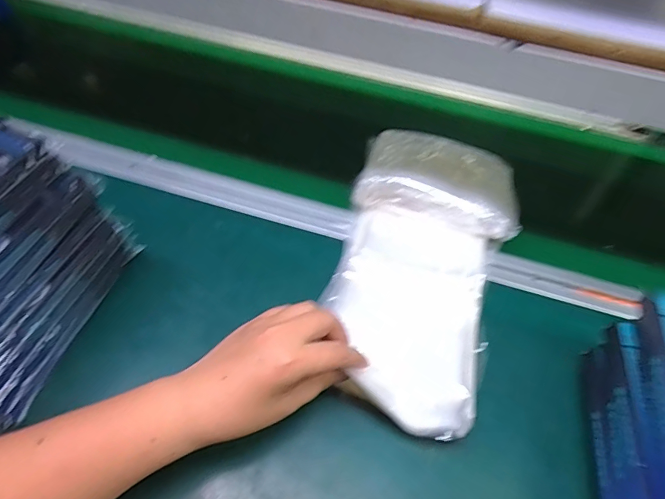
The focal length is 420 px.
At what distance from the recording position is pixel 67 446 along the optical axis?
0.25 meters

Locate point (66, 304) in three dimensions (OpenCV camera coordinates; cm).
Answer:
(-21.6, 4.5, 34.5)

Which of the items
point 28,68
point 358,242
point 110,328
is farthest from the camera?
point 28,68

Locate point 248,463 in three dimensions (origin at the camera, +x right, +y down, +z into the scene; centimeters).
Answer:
(-6.4, 16.2, 32.2)

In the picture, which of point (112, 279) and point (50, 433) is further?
point (112, 279)

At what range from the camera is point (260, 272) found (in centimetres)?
44.2

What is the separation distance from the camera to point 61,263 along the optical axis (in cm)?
33.0

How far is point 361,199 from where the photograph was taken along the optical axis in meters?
0.47

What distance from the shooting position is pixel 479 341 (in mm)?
393

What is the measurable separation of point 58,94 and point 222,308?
67.5cm

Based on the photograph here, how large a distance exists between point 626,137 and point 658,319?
448 millimetres

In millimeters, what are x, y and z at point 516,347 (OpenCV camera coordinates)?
(171, 91, 395)

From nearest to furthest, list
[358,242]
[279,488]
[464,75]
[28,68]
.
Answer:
[279,488] → [358,242] → [28,68] → [464,75]

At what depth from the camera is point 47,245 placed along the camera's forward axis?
31.4cm

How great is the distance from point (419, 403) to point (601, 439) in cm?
13.9

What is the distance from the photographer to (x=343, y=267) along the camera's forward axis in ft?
1.38

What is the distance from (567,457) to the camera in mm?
341

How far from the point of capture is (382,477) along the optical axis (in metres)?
0.32

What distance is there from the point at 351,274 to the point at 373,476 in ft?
0.57

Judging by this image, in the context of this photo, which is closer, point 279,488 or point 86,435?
point 86,435

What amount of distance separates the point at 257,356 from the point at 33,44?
741 millimetres

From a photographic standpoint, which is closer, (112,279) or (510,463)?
(510,463)

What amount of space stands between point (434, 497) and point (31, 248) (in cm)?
34.6
